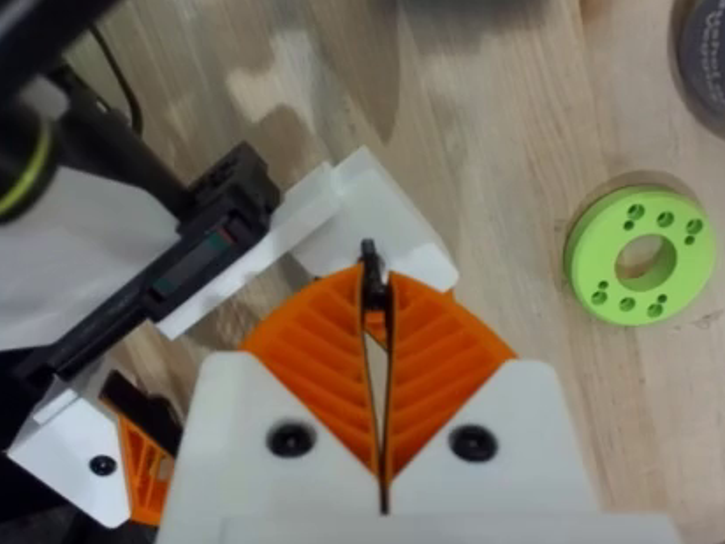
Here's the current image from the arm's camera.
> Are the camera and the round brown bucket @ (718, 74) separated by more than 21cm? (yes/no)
Yes
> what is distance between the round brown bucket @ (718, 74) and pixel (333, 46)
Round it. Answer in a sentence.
It's about 19cm.
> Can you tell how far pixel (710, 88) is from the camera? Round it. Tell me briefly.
Close to 32cm.
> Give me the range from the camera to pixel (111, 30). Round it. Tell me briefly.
Approximately 35cm.
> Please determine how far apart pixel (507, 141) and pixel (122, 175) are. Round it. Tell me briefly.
Looks like 24cm.
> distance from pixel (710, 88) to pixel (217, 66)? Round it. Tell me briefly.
26cm
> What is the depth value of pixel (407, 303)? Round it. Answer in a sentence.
I'd estimate 16cm.
